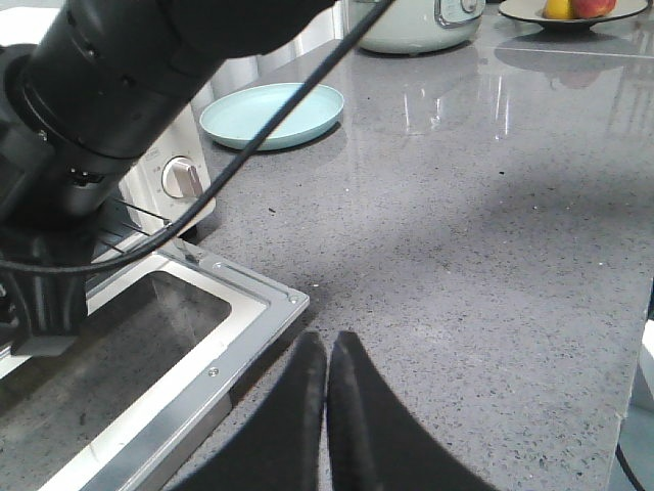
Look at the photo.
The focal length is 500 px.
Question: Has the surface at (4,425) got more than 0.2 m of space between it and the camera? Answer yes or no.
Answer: yes

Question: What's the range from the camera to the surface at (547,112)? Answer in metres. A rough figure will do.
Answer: 0.64 m

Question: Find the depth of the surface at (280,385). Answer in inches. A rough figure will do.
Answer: 3 in

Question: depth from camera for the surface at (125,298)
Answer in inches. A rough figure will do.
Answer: 16 in

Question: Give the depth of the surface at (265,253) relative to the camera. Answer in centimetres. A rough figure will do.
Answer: 46 cm

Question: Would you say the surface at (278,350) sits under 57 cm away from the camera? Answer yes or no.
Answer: yes

